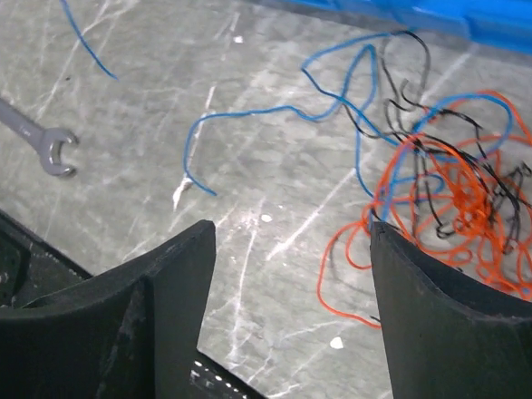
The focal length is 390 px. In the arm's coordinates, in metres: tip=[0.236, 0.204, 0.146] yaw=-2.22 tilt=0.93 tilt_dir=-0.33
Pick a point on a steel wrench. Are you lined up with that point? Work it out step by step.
Steel wrench: pixel (45, 140)
Spot straight below the gripper: (375, 206)
Gap right in the image ≈ -0.329 m
Gap up in the image ≈ 0.057 m
Image right, in the arm's axes = (cos(yaw), sin(yaw)) = (cos(-2.22), sin(-2.22)) = (-0.605, -0.797)
Image up, in the arm's axes = (-sin(yaw), cos(yaw)) = (0.797, -0.605)
Move = gap right × image right + gap up × image up = -0.329 × (-0.605, -0.797) + 0.057 × (0.797, -0.605) = (0.244, 0.228) m
Goal = tip + move = (0.236, 0.204) + (0.244, 0.228) = (0.480, 0.432) m
Distance to move = √(0.244² + 0.228²) = 0.334 m
Lined up (within 0.02 m)? 0.334 ≥ 0.02, so no
